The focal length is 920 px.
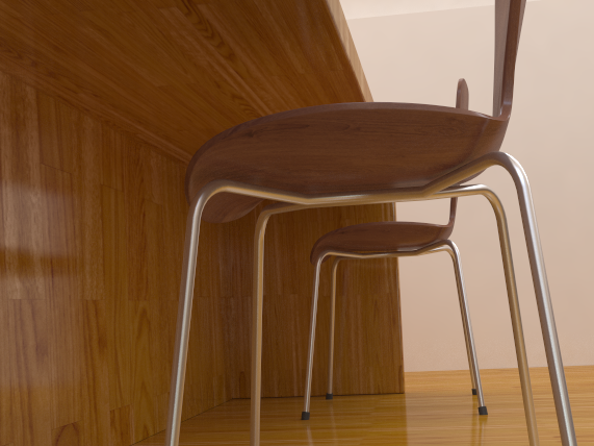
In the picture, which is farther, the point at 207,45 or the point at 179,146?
the point at 179,146

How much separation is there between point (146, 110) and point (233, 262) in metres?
0.97

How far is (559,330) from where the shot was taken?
9.90ft

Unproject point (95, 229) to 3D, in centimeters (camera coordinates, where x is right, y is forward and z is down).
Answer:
(-33, 152, 1)

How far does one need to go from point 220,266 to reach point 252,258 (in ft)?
0.32

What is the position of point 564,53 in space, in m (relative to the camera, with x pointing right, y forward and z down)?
(0.88, 3.09, -0.55)

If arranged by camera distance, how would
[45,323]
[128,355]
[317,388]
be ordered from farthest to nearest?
[317,388]
[128,355]
[45,323]

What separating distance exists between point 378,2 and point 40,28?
251 cm

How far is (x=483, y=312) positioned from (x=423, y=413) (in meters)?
1.23

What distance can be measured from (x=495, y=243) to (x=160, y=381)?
1592 millimetres

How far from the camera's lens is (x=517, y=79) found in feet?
10.2

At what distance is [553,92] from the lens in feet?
10.1

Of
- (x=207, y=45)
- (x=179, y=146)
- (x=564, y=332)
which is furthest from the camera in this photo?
(x=564, y=332)

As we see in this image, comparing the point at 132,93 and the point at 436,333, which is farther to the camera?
the point at 436,333

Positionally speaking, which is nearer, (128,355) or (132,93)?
(132,93)

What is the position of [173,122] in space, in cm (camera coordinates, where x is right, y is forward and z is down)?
(-21, 160, -17)

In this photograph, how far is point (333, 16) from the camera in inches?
42.5

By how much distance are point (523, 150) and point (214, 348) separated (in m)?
1.38

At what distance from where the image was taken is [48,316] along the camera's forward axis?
1313 millimetres

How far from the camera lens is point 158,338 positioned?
1813 mm

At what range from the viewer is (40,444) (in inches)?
49.3

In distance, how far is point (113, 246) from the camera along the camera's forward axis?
5.26 feet

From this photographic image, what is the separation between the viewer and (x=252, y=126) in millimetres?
807
